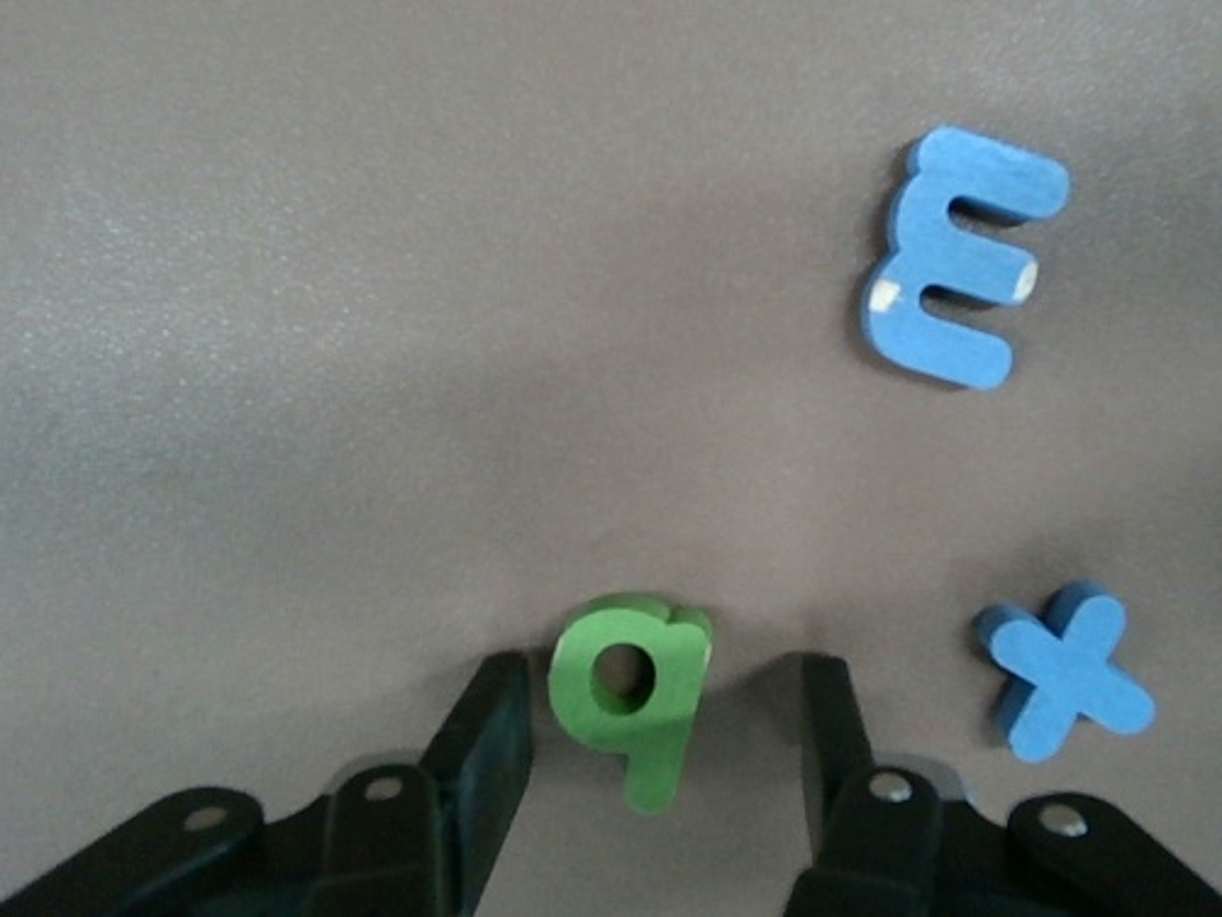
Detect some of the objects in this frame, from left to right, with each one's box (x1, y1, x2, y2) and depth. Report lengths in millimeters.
- blue letter m: [861, 127, 1068, 388], 140 mm
- blue letter x: [976, 580, 1156, 761], 150 mm

